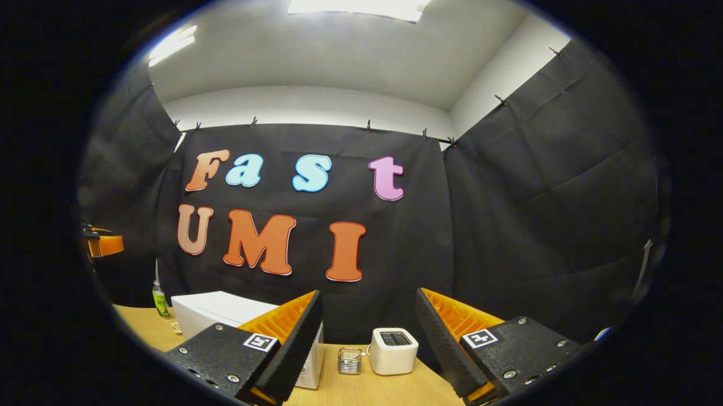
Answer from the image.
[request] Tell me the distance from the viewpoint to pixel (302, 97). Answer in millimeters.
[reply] 1801 mm.
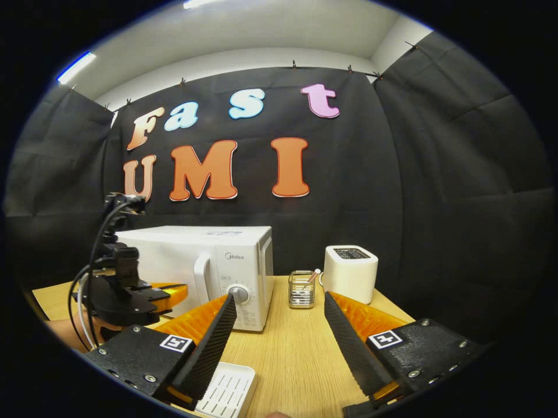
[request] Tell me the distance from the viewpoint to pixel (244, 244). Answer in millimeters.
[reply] 305 mm.
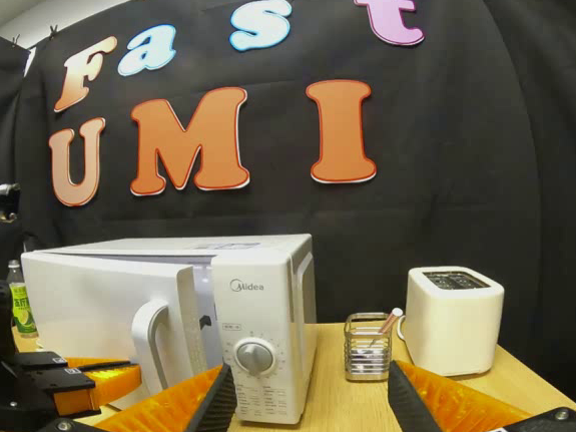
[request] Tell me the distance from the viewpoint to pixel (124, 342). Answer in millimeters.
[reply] 256 mm.
